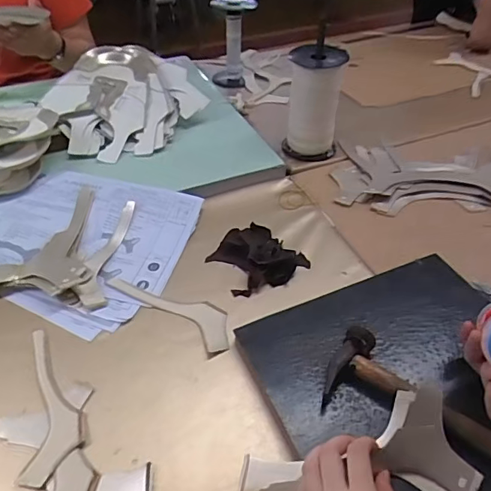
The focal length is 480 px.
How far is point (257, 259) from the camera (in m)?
0.644
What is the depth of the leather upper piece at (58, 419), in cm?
51.8
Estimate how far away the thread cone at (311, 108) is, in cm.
85.1
